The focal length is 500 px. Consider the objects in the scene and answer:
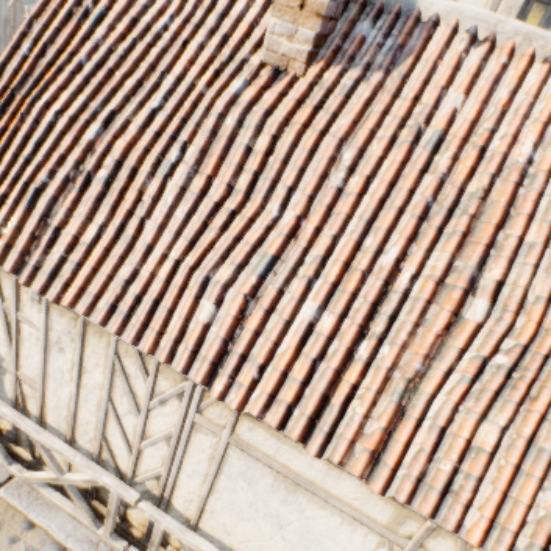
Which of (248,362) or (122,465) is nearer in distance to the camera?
(248,362)

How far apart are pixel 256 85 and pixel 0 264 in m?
3.14

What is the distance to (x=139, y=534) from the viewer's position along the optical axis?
5668 millimetres

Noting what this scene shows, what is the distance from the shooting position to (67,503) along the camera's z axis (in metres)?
5.64

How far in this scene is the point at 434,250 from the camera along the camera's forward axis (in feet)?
15.0

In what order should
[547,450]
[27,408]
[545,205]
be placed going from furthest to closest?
[27,408] → [545,205] → [547,450]

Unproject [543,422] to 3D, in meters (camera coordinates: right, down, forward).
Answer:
(2.04, 1.15, 4.00)

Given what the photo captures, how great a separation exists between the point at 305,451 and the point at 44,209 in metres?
3.45

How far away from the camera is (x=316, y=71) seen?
5.24m

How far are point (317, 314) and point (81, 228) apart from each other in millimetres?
2466

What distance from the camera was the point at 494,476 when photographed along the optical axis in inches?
152

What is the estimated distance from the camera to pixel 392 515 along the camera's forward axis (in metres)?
4.09

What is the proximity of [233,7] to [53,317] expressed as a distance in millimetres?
3835

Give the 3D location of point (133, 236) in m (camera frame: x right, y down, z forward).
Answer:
(-1.38, -0.36, 4.73)

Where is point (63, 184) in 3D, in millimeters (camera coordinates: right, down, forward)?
(-2181, -906, 5005)

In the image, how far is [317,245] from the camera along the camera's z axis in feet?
15.3

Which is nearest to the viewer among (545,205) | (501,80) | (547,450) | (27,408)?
(547,450)

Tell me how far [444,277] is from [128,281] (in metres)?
2.79

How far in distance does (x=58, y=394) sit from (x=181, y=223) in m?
2.49

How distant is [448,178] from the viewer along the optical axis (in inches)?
189

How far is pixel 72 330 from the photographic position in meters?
4.86

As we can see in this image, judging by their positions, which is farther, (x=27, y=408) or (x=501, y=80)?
(x=27, y=408)

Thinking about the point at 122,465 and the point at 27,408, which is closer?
the point at 122,465
